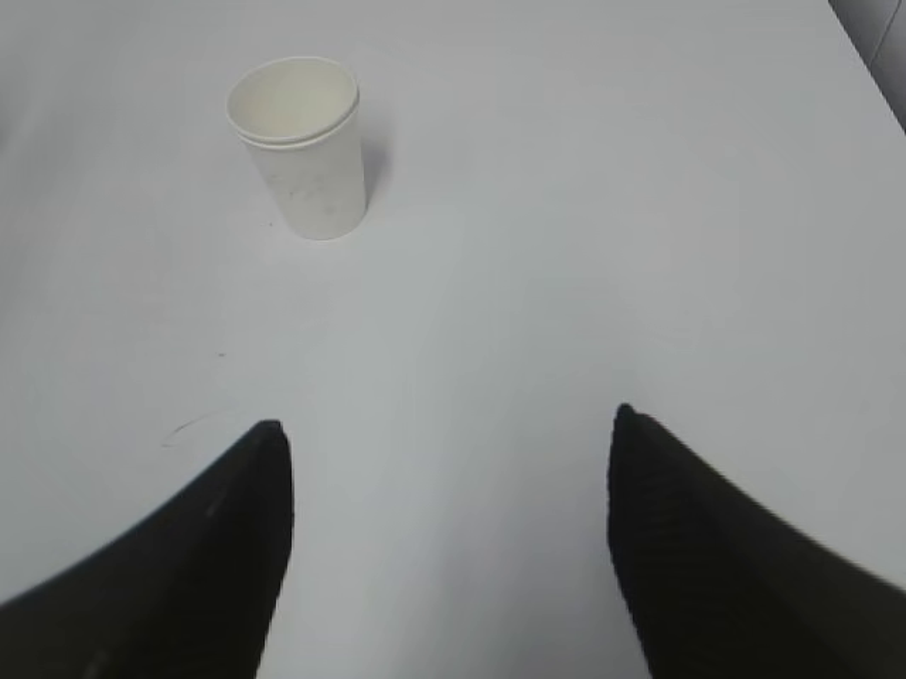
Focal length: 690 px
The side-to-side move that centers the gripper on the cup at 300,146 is 7.2cm to the left.
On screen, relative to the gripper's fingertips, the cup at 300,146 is higher.
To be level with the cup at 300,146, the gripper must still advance 26.8cm.
